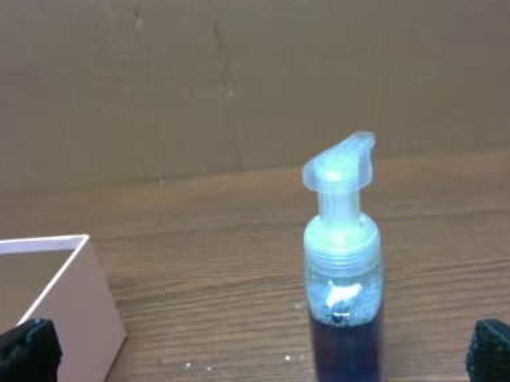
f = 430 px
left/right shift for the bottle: right by 4.5 cm
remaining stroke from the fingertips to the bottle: 11.2 cm
